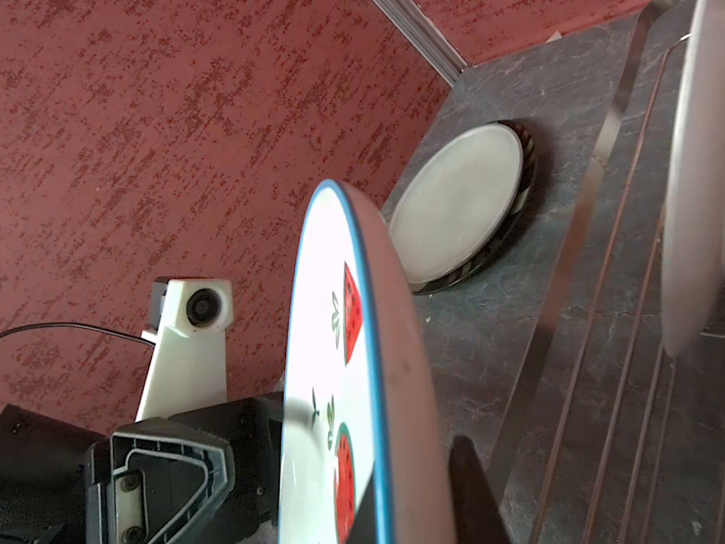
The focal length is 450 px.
How much farther than pixel (724, 76) is pixel (39, 47) from the camera? Answer in a sentence.
Answer: That's about 0.428 metres.
From where the camera stands, is pixel (558, 228) or pixel (39, 285) closer? Answer in a sentence.
Answer: Pixel (558, 228) is closest.
depth of pixel (135, 532)
Tell me briefly.
Answer: 0.233 metres.
From where this photo was taken, how far away is pixel (57, 127)? Tell me briefly.
Answer: Roughly 0.588 metres from the viewpoint.
What's the camera's distance to pixel (550, 26)? Answer in a sentence.
Answer: The depth is 0.570 metres.
